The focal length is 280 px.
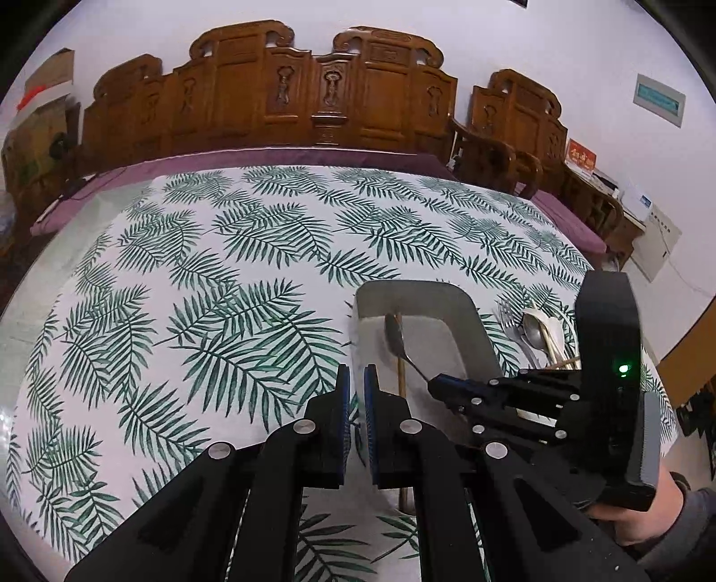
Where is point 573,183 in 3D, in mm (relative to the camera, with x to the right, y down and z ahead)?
(1262, -708, 1116)

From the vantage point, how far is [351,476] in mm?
189

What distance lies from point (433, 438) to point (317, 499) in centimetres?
16.0

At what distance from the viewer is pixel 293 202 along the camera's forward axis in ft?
1.536

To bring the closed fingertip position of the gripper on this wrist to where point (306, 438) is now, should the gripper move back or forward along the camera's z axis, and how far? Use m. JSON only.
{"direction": "back", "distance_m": 0.058}

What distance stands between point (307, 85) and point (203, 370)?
49.94 inches

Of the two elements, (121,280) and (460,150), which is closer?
(121,280)

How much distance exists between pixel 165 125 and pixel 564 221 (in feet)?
6.351

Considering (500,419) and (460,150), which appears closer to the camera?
(500,419)

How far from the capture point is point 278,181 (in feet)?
1.730

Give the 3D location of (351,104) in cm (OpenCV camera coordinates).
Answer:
(-2.8, -90.9, 101.5)

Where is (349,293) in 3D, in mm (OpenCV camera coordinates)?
(-10, -14, 328)

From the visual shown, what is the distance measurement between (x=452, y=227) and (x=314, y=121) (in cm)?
95.8

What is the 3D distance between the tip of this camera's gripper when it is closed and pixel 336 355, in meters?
0.140

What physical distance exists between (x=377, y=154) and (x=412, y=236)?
33.71 inches

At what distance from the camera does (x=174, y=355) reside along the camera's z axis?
236mm

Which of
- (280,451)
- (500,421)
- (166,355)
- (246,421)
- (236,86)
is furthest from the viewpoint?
(236,86)

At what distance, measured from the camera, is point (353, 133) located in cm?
108.9

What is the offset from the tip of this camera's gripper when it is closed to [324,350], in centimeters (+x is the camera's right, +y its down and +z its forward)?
(-3.2, 1.1, 14.0)

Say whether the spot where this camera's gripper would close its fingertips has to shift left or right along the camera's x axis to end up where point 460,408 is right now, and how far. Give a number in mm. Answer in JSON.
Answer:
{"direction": "right", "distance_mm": 70}

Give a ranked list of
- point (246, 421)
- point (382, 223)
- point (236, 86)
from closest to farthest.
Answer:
point (246, 421), point (382, 223), point (236, 86)

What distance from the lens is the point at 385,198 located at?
520 mm

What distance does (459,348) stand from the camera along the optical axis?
28.5 centimetres

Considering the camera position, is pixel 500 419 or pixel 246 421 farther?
pixel 246 421

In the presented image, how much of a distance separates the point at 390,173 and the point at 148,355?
0.635 metres

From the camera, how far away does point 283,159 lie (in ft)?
3.079

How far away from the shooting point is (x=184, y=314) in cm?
27.3
